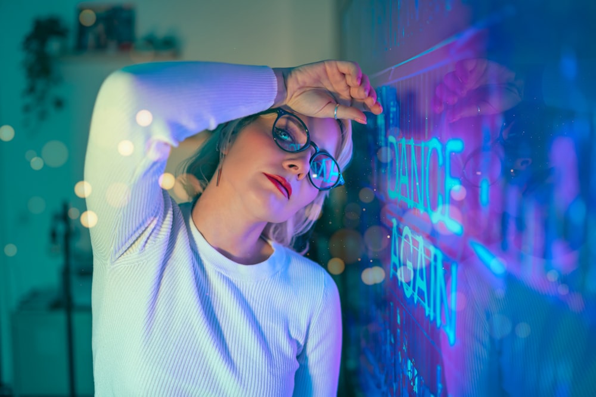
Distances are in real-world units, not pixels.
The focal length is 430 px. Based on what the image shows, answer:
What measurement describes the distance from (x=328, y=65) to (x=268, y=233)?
33cm

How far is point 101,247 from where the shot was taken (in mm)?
593

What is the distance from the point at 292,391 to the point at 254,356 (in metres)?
0.12

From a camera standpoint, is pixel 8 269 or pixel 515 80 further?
pixel 8 269

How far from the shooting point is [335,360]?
76 cm

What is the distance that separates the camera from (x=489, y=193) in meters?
0.42

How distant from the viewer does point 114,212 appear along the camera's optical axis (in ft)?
1.77

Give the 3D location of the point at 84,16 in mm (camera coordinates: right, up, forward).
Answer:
(-625, 535, 1255)

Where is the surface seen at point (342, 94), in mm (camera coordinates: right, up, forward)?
(62, 144, 592)

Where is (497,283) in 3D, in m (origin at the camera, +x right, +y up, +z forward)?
(0.19, -0.08, 0.42)

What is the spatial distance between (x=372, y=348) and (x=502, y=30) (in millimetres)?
540

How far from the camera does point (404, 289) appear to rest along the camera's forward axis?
23.2 inches

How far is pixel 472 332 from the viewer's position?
46 cm

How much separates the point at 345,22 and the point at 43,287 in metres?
1.64

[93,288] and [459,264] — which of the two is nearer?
[459,264]

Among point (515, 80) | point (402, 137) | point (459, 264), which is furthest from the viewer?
point (402, 137)

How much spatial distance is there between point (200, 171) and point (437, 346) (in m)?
0.46

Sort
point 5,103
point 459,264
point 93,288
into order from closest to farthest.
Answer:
point 459,264 → point 93,288 → point 5,103

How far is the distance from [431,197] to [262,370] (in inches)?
14.9

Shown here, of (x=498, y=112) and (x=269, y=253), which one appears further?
(x=269, y=253)

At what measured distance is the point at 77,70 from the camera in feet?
4.45

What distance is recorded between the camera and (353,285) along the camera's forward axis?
79 cm

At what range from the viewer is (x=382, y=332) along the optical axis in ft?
2.22
